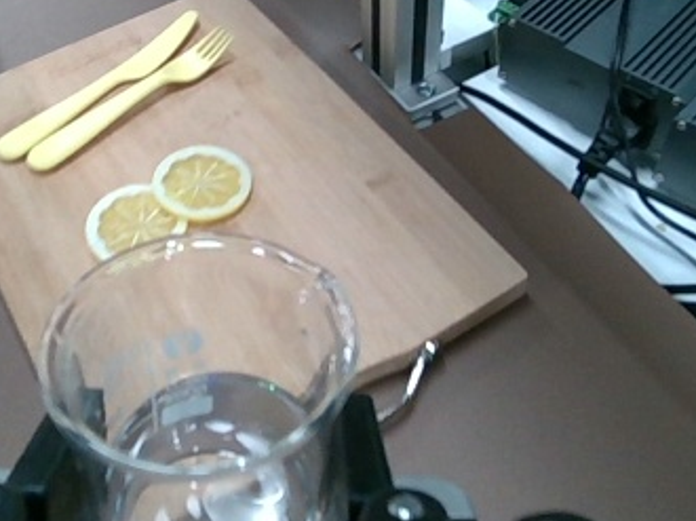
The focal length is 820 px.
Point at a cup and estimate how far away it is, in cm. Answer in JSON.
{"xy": [199, 357], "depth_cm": 16.6}
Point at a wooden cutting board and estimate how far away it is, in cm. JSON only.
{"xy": [340, 195], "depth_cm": 46.5}
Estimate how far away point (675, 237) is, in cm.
44.5
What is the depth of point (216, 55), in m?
0.551
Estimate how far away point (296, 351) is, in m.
0.162
